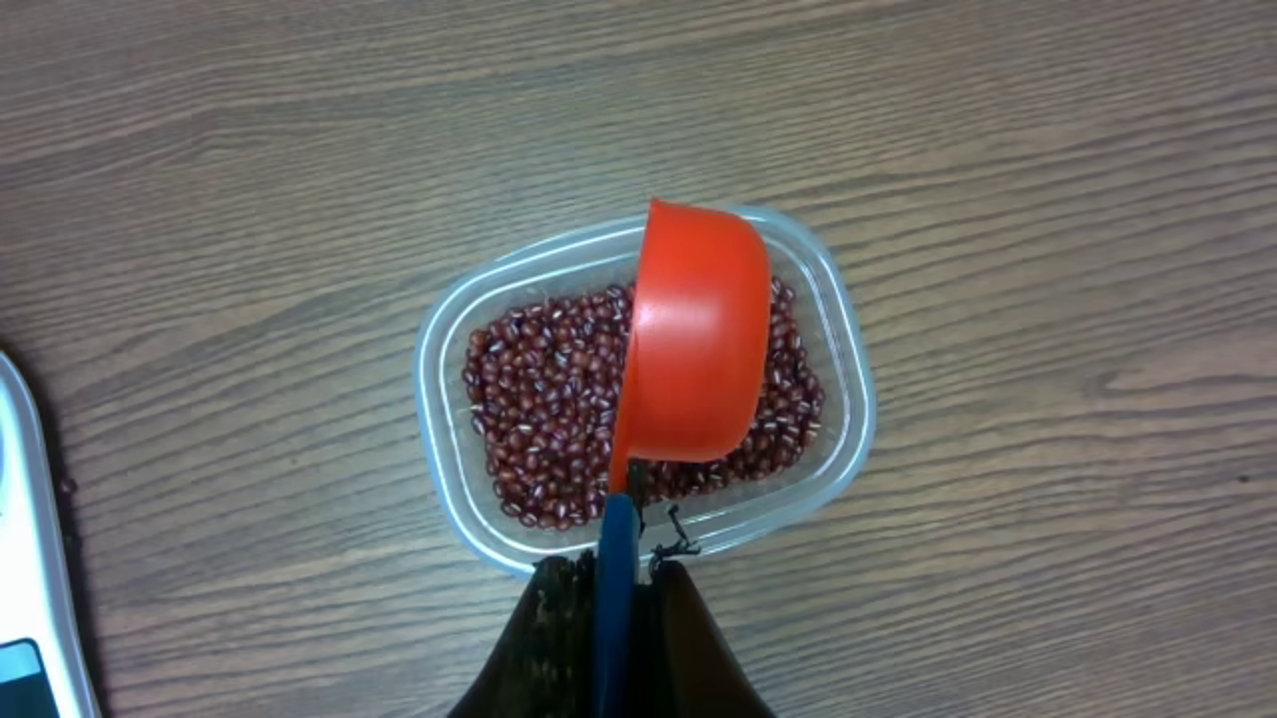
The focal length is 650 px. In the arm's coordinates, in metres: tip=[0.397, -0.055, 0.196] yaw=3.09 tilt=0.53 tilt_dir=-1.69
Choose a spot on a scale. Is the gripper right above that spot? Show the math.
Scale: at (46, 689)
Spot straight below the gripper: (616, 476)
Offset right in the image ~ -0.233 m
Offset up in the image ~ -0.087 m
Image right, in the arm's axes = (cos(yaw), sin(yaw)) = (cos(3.09), sin(3.09)) = (-0.999, 0.052)
Image up, in the arm's axes = (-sin(yaw), cos(yaw)) = (-0.052, -0.999)
Move = offset right * image right + offset up * image up = -0.233 * (-0.999, 0.052) + (-0.087) * (-0.052, -0.999) = (0.237, 0.075) m
Goal = tip + move = (0.397, -0.055) + (0.237, 0.075) = (0.634, 0.020) m
Distance to move = sqrt(0.237**2 + 0.075**2) = 0.249 m
Lined up (within 0.02 m)? 0.249 >= 0.02, so no
